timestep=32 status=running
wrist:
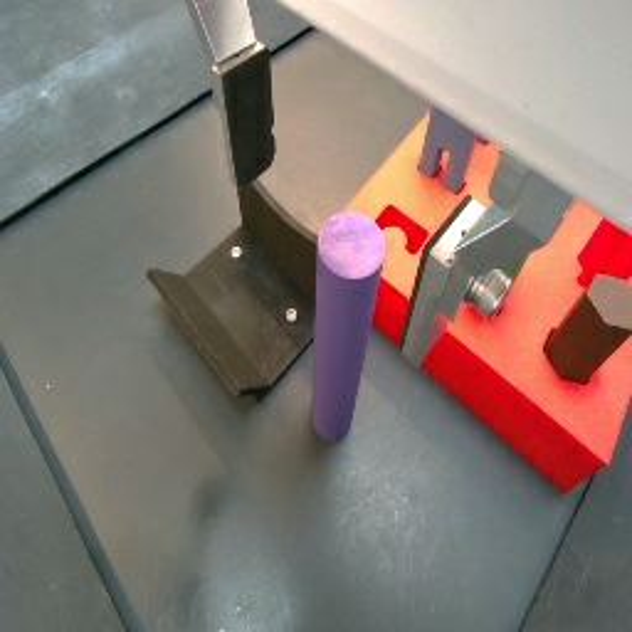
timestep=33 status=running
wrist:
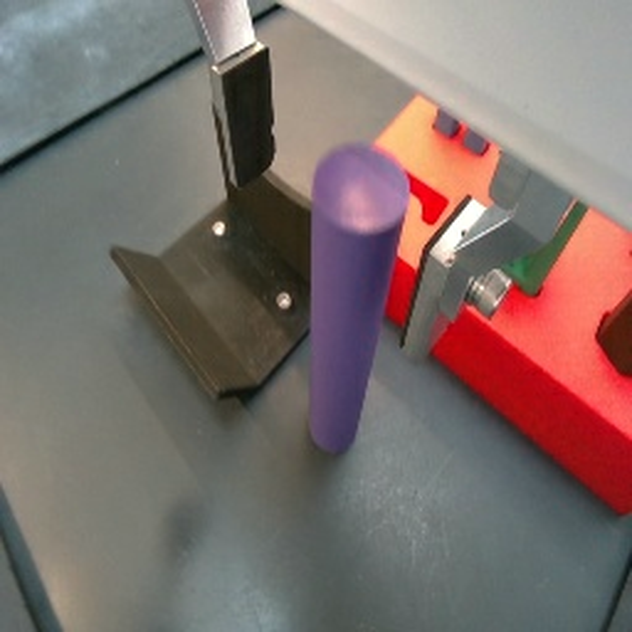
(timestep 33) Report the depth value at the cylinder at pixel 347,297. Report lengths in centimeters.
13.9 cm, roughly.
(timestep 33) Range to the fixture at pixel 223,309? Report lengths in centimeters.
27.8 cm.
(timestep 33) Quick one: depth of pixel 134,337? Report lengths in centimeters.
27.7 cm from the camera.
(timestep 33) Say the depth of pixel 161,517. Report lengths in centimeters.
It's about 22.5 cm away.
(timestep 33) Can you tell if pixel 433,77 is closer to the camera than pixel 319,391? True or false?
true
